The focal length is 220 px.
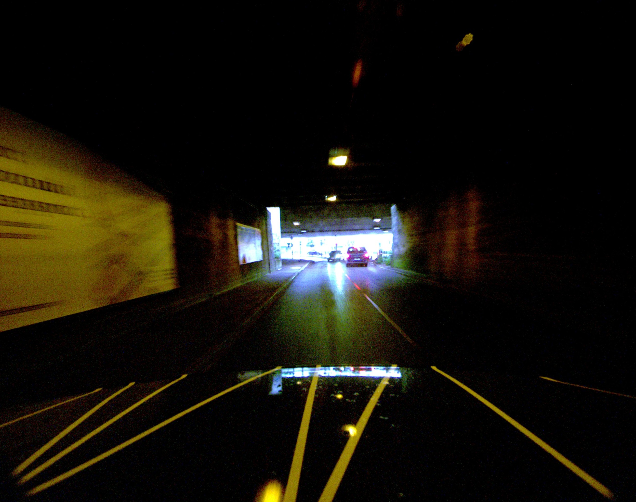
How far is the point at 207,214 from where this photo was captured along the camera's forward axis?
7169 millimetres

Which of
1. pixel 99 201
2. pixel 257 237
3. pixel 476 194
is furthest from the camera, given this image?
pixel 257 237

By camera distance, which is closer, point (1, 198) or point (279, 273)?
point (1, 198)

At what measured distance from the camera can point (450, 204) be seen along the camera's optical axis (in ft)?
28.9

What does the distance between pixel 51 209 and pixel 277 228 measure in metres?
16.2

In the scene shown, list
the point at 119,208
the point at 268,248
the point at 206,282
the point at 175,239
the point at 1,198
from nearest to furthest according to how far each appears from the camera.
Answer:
the point at 1,198 < the point at 119,208 < the point at 175,239 < the point at 206,282 < the point at 268,248

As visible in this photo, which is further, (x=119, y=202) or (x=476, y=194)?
(x=476, y=194)

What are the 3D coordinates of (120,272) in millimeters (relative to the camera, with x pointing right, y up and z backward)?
(-3469, -332, -3904)

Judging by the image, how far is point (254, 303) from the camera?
6712mm

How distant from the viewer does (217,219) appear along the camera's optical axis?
783 centimetres

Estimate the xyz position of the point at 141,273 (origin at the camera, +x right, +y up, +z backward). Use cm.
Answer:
(-345, -40, -435)

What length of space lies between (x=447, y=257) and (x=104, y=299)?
1023cm

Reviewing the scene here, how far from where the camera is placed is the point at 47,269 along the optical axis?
113 inches

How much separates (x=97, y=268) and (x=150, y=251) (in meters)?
1.13

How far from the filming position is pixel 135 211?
4311mm

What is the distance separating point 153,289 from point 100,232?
1513 millimetres

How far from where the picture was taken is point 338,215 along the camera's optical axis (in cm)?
2127

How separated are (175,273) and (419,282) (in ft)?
31.0

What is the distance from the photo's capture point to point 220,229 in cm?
808

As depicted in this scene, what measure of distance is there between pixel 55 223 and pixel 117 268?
1077 millimetres

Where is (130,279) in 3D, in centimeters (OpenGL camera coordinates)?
(-345, -48, -408)

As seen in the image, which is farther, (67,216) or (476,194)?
(476,194)

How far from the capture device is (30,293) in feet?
8.84
